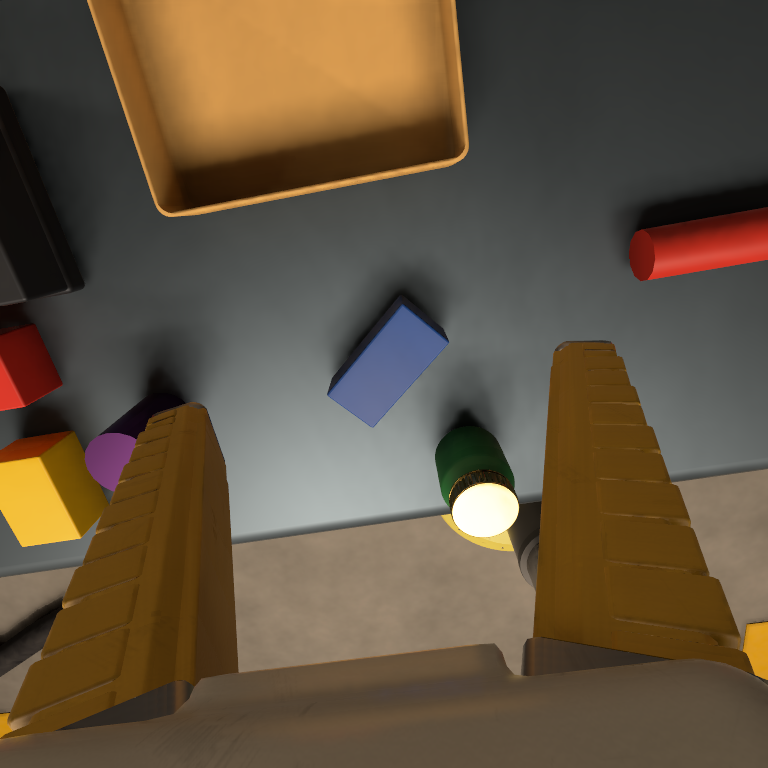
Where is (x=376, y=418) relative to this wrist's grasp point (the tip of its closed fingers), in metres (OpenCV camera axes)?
(-0.005, 0.021, 0.225)

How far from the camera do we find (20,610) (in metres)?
1.630

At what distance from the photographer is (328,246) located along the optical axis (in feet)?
1.245

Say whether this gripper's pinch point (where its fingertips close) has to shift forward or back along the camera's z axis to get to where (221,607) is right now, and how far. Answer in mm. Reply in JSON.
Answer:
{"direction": "back", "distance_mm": 74}

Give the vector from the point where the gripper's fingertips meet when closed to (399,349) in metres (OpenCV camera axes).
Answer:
(0.013, -0.036, 0.202)

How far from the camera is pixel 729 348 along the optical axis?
410mm

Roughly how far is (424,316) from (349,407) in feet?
0.323

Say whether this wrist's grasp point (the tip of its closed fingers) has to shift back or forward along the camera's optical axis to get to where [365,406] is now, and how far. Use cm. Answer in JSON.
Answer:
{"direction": "forward", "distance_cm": 22.1}

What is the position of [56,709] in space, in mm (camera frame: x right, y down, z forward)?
(-44, 43, 61)

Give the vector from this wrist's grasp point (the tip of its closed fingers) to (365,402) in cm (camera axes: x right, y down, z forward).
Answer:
(-1.5, 0.7, 21.9)

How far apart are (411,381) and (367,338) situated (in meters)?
0.053

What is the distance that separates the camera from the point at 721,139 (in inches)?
13.76

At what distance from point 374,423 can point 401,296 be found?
0.360 feet

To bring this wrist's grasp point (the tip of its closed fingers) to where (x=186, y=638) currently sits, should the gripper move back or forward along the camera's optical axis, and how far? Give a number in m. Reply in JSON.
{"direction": "back", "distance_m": 0.097}

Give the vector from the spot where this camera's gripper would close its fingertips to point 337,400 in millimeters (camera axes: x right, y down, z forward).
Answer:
(-38, 5, 219)

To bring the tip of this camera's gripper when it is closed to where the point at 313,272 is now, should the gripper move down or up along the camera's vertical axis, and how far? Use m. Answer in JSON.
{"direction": "up", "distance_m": 0.102}

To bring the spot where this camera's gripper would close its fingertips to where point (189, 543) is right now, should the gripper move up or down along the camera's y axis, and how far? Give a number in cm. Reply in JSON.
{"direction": "down", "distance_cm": 2.4}

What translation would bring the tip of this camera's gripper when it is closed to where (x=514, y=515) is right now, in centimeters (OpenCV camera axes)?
(10.5, 9.7, 20.1)

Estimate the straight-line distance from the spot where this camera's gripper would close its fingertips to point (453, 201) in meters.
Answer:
0.257

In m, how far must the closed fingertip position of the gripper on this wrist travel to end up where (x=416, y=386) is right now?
0.259
